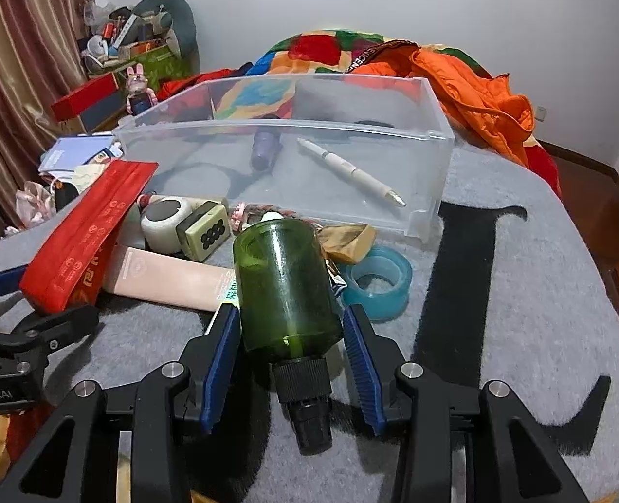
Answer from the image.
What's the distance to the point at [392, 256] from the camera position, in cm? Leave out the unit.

16.2

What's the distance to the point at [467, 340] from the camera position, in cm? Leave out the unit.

14.0

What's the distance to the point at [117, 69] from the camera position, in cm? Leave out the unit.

122.5

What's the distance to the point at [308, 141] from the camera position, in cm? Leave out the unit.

16.9

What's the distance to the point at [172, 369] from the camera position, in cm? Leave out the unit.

7.4

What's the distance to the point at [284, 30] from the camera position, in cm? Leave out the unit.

140.0

